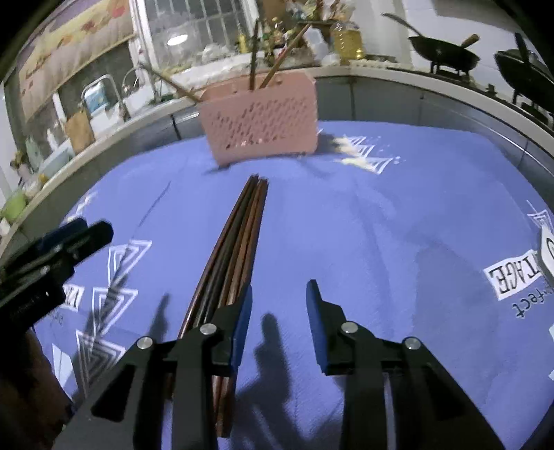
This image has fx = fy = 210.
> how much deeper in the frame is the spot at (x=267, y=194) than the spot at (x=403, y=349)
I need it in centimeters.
17.4 cm
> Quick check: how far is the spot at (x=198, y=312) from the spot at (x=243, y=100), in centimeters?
24.6 cm
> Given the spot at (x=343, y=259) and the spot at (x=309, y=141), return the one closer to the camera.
the spot at (x=343, y=259)
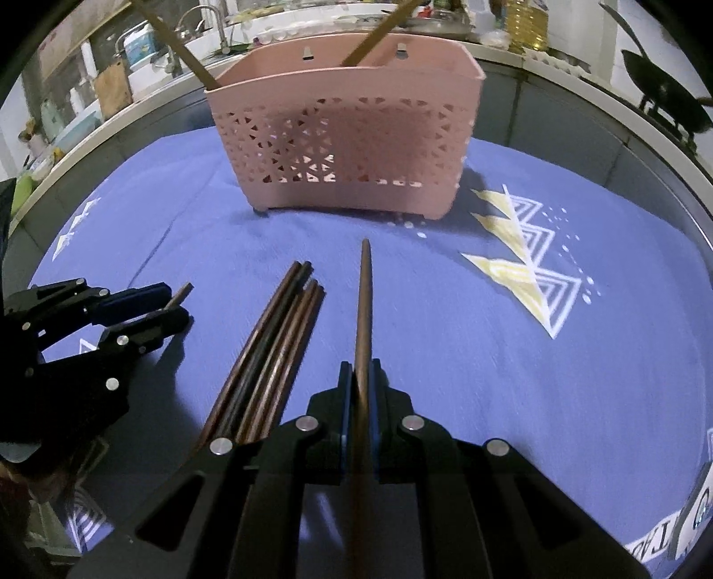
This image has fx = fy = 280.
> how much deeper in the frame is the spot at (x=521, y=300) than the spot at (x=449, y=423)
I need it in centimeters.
2.7 cm
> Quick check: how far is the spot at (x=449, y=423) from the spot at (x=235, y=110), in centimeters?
20.6 cm
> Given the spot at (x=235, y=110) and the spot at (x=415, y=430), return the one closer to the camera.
the spot at (x=415, y=430)
